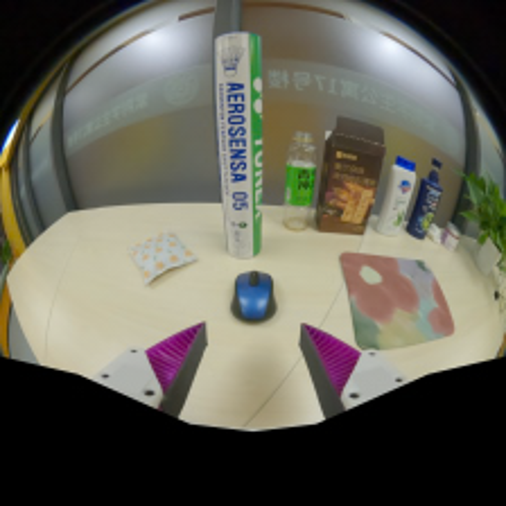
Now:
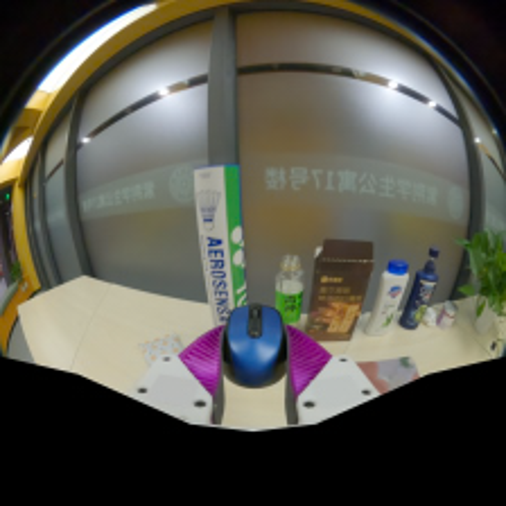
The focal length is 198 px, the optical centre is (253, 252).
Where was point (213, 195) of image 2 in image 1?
[237, 50]
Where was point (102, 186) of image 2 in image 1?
[91, 114]
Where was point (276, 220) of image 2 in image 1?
[279, 115]
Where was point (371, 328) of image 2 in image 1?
[382, 226]
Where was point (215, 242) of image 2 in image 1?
[237, 87]
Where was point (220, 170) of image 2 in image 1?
[244, 34]
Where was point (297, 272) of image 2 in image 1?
[309, 145]
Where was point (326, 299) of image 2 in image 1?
[341, 177]
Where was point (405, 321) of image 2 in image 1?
[413, 229]
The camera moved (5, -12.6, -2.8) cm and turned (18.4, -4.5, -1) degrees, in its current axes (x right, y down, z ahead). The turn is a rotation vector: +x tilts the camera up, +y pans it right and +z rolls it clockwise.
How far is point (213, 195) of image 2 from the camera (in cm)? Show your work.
Match in image 1: (237, 50)
Lens distortion: too large to triangulate
Depth by eye: about 24.5 cm
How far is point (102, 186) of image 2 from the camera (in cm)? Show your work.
Match in image 1: (91, 114)
Lens distortion: too large to triangulate
Depth by eye: about 66.8 cm
